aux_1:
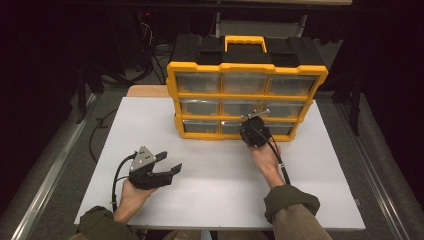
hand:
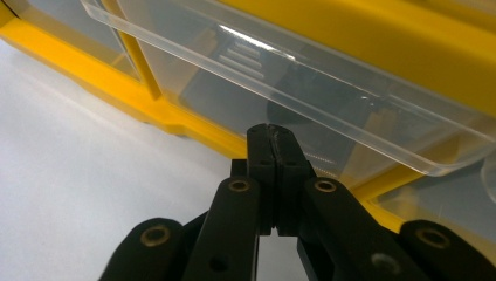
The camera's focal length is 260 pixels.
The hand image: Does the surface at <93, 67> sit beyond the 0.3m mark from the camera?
No
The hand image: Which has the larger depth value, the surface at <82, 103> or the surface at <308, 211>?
It's the surface at <82, 103>.
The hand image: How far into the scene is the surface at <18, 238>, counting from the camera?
I'd estimate 0.137m.
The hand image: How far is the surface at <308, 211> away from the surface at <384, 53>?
They're about 0.043m apart.
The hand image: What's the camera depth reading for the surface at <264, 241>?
0.140m.
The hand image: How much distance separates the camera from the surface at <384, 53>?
Its depth is about 0.051m.
